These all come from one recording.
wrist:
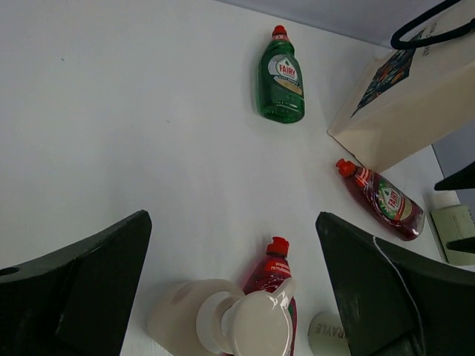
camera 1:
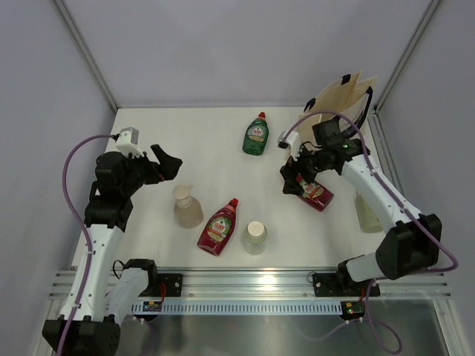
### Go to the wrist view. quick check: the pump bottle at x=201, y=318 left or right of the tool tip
left

